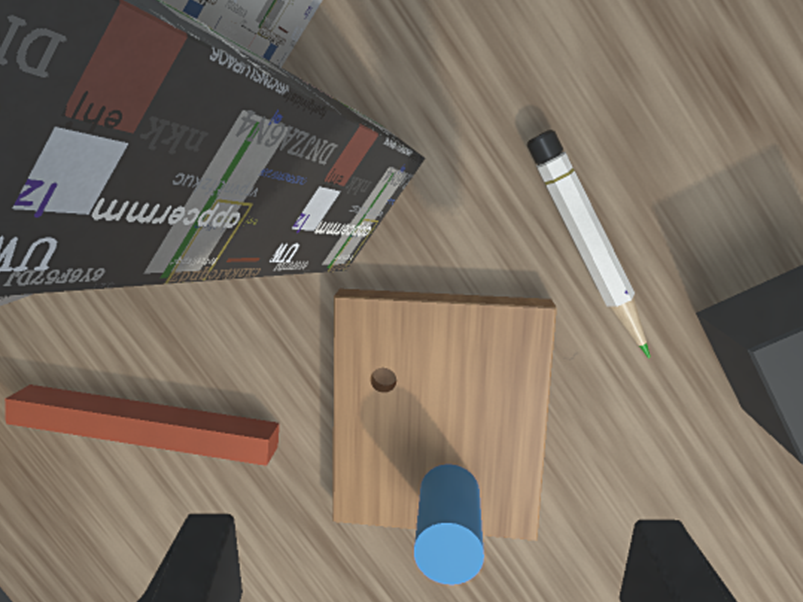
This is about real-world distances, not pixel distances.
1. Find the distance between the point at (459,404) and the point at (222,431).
Around 90 mm.
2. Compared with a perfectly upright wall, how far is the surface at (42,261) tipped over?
Around 17°.
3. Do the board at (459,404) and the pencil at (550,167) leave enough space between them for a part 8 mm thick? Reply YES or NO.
YES.
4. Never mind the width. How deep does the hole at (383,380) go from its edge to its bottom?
Around 7 mm.
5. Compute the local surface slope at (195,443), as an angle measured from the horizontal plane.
Around 0°.
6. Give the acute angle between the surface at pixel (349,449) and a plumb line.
Around 90°.
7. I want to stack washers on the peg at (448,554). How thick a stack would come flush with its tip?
Around 35 mm.
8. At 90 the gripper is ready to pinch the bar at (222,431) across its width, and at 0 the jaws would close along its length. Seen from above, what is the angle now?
Around 6°.
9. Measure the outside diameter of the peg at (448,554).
Around 22 mm.
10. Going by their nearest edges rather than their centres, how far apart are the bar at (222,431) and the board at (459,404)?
Around 24 mm.
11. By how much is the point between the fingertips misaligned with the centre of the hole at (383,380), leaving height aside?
Around 22 mm.
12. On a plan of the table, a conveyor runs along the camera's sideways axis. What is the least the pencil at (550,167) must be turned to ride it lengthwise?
Around 62°.
